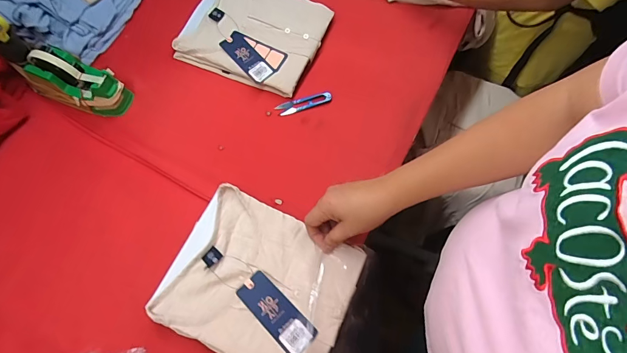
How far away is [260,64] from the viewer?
2.141ft

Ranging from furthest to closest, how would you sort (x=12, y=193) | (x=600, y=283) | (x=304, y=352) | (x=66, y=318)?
(x=12, y=193), (x=66, y=318), (x=304, y=352), (x=600, y=283)

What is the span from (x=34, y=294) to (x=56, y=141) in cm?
25.2

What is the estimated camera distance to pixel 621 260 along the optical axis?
0.197 meters

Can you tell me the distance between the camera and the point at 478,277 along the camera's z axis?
0.330 meters

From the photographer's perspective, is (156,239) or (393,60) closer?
(156,239)

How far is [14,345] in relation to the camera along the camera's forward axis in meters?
0.500

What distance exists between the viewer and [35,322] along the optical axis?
51.9cm

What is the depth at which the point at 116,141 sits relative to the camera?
0.620 m

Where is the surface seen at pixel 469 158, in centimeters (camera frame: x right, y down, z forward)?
(18.6, -2.1, 42.3)

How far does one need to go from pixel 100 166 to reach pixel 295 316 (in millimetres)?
414

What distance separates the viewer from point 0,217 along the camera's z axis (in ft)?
1.872

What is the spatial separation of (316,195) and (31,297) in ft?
1.498

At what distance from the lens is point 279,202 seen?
1.948ft

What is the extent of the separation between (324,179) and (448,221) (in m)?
0.476

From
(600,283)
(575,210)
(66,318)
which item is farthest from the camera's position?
(66,318)

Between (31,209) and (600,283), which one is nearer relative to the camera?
(600,283)

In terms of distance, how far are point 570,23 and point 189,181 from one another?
85.2cm

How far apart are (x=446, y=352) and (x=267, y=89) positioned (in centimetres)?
50.3

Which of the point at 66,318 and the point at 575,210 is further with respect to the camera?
the point at 66,318

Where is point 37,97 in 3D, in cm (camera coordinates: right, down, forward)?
(-49.0, -14.1, 63.2)

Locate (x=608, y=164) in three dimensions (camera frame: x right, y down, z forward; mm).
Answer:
(184, -8, 222)

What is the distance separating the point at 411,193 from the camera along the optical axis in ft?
1.493
